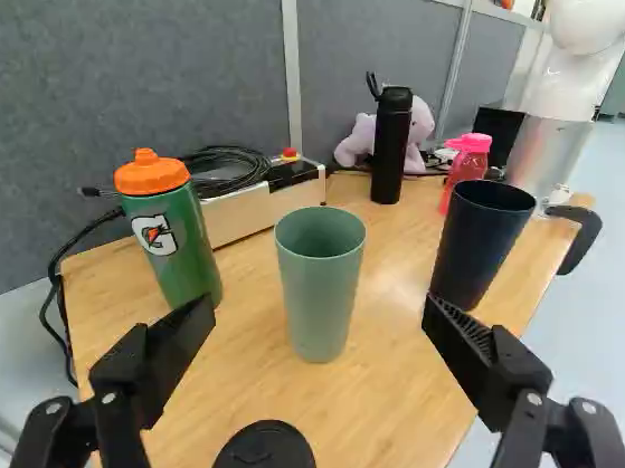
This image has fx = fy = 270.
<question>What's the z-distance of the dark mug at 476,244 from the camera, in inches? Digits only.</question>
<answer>12</answer>
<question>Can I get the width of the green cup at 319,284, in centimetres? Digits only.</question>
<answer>7</answer>
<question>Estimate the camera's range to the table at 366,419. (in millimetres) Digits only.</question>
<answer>266</answer>
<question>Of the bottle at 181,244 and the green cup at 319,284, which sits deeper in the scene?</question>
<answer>bottle</answer>
